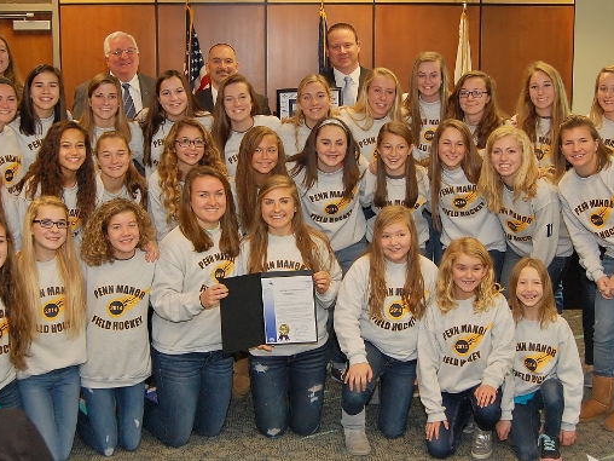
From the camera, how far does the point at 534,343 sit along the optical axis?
461 centimetres

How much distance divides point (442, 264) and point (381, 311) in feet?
1.38

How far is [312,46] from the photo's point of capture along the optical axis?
10.3 metres

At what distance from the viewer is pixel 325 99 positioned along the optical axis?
5775 millimetres

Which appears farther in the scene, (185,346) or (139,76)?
(139,76)

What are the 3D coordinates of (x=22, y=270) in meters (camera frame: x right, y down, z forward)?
(-1.40, 0.20, 4.30)

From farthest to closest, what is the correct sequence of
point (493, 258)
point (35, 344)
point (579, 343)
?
point (579, 343)
point (493, 258)
point (35, 344)

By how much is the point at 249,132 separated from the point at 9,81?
1446mm

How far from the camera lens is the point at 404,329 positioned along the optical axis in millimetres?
4800

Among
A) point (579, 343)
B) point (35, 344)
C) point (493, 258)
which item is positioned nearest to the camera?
point (35, 344)

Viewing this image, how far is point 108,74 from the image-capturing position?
5793mm

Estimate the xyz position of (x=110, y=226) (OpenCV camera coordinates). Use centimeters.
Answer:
(-102, -2, 453)

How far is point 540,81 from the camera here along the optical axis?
18.2 ft

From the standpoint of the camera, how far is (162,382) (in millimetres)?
4776

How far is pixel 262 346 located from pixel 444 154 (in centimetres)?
162

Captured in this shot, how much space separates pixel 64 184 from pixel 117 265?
25.3 inches

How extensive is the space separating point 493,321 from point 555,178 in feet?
3.49

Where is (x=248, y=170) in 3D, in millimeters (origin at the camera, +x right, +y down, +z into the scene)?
(-352, -362, 5246)

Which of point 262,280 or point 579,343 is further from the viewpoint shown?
point 579,343

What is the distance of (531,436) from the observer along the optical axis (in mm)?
4546

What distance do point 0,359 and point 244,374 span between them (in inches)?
68.0

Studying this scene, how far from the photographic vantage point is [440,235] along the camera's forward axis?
18.0 feet

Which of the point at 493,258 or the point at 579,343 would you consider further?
the point at 579,343
